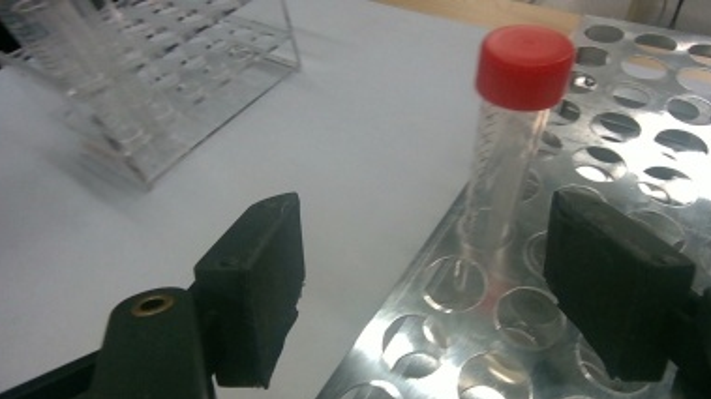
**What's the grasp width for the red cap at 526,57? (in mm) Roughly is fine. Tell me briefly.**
The red cap at 526,57 measures 19 millimeters across.

